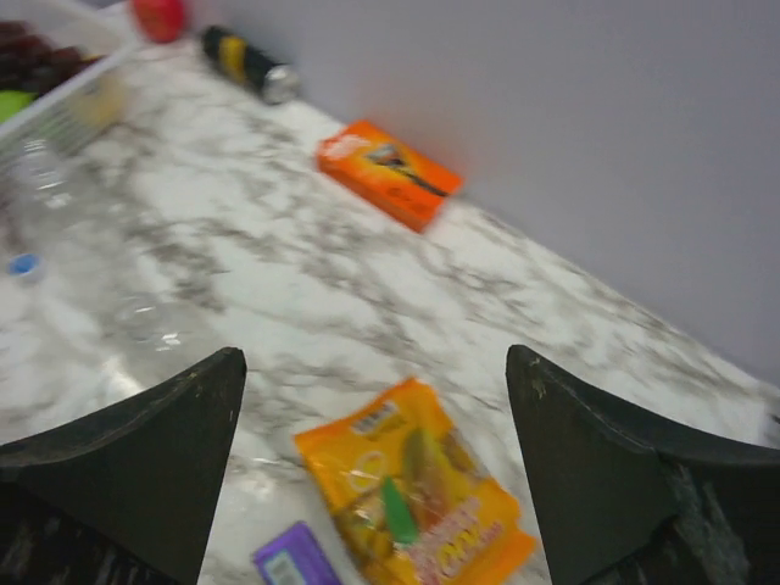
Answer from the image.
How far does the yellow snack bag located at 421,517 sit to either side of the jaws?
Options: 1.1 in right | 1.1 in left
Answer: 1.1 in right
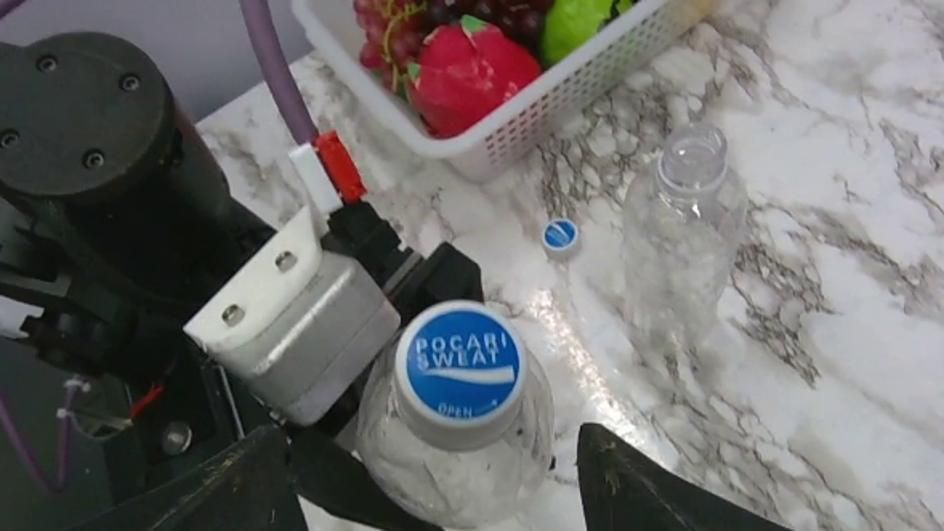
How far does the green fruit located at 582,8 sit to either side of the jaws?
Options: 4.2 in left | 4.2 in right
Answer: 4.2 in right
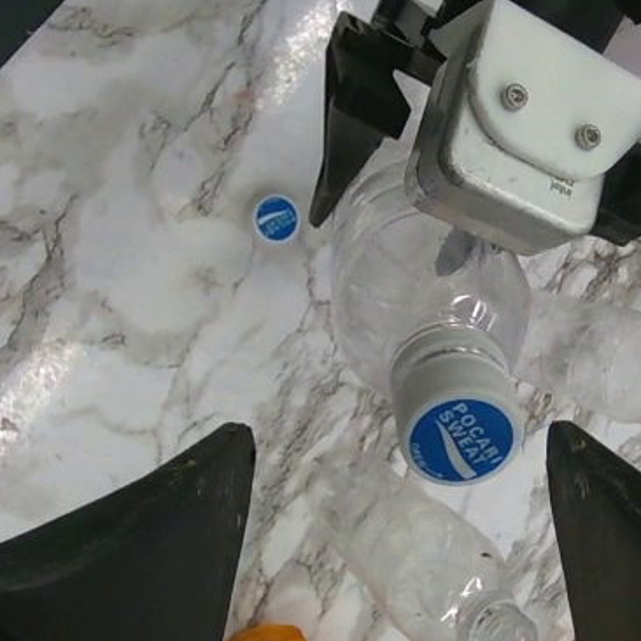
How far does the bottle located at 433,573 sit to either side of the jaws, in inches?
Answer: 0.4 in right
